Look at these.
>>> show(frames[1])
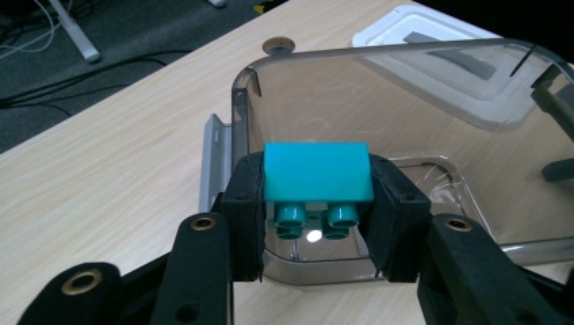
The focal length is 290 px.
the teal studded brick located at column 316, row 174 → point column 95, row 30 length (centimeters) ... 196.8
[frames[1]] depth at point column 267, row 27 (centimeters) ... 47.2
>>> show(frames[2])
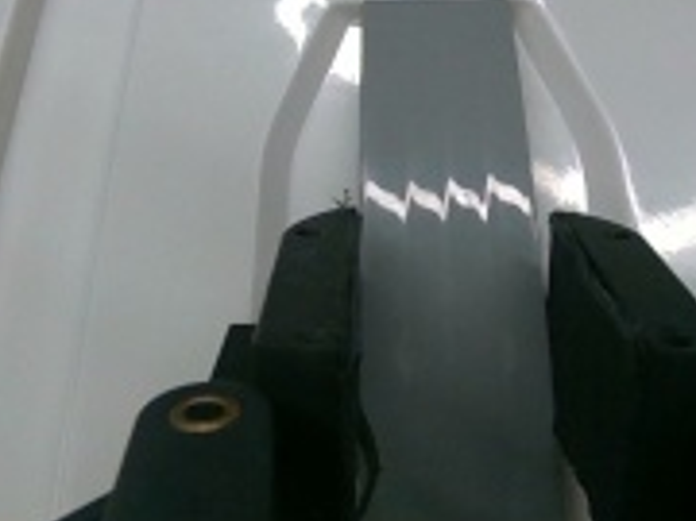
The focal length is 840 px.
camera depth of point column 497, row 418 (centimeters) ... 10.3
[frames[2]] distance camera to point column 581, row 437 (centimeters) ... 8.9
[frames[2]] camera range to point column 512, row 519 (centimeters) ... 9.5
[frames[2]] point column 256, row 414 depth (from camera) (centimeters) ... 7.2
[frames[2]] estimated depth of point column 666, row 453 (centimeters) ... 7.6
